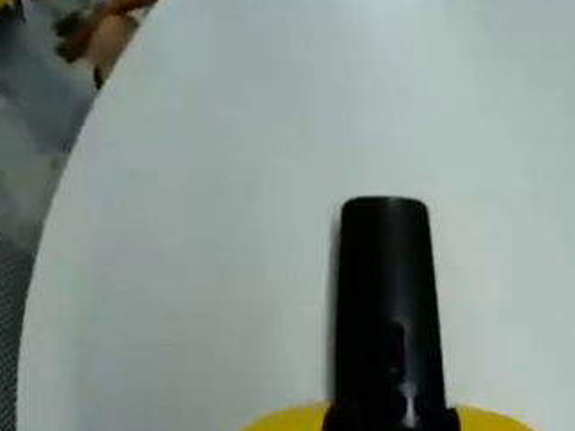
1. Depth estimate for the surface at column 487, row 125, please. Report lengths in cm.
Approximately 18 centimetres.
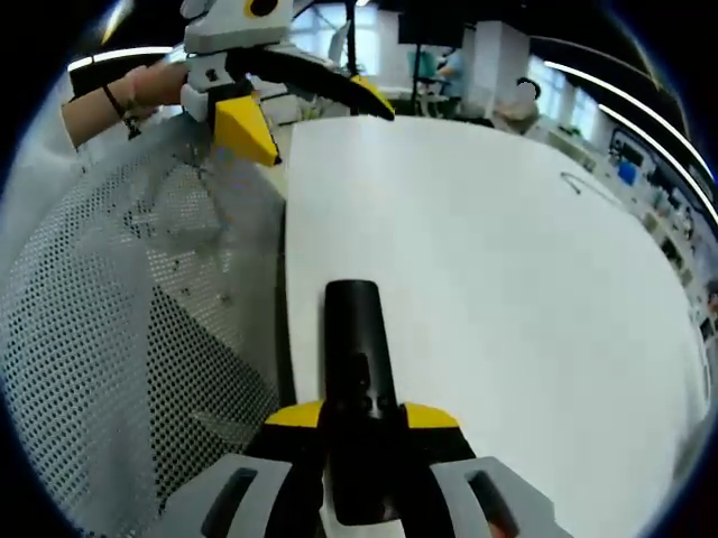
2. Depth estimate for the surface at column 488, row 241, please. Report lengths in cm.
Approximately 22 centimetres.
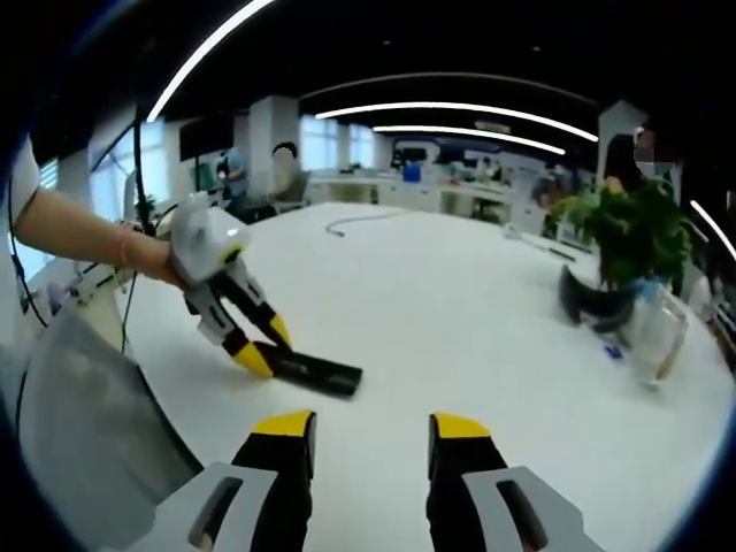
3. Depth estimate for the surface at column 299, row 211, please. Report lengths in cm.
Approximately 109 centimetres.
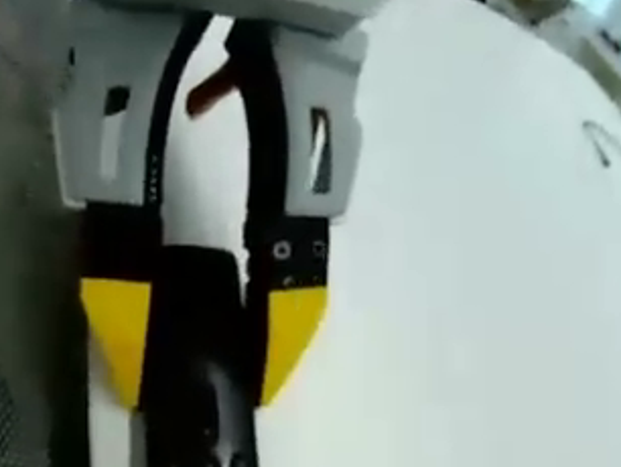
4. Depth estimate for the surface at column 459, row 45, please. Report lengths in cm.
Approximately 50 centimetres.
